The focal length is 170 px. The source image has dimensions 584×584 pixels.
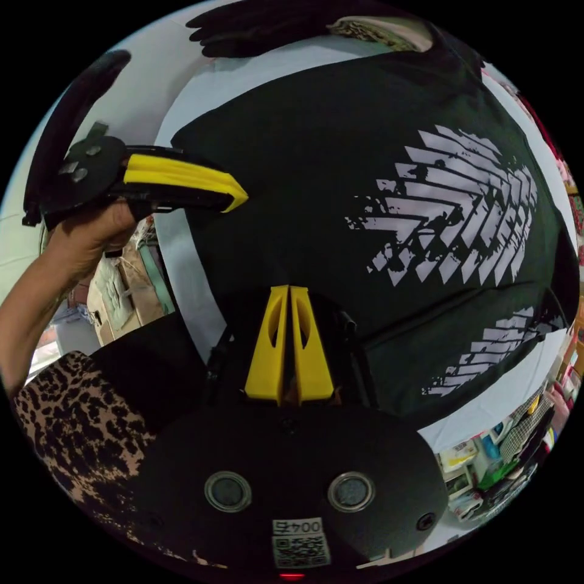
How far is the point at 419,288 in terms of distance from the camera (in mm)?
144

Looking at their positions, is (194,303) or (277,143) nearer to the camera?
(277,143)

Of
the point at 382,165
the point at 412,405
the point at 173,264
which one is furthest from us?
the point at 173,264

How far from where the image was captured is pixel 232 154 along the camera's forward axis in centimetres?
15.9

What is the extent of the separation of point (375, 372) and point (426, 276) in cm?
11.8

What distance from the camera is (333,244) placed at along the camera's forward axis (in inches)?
6.21

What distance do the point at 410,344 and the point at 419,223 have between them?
127mm

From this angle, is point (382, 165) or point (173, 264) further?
point (173, 264)

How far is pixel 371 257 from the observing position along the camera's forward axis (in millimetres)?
151

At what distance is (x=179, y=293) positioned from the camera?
0.230 m

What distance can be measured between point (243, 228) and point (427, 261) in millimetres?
199

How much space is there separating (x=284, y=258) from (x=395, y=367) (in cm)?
17.3

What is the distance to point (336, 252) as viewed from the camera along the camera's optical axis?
0.158 m

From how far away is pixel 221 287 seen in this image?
0.642ft

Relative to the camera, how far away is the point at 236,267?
0.186 m

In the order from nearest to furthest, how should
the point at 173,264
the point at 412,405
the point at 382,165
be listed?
the point at 382,165
the point at 412,405
the point at 173,264

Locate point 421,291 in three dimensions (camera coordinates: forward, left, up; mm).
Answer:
(144, -133, 6)

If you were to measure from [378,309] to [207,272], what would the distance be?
7.96 inches

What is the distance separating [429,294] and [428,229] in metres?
0.066

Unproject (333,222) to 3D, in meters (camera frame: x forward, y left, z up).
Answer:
(0.153, -0.041, 0.072)

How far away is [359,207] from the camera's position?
0.144 meters

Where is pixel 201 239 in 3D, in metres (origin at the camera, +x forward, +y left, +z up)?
(0.189, 0.115, 0.072)
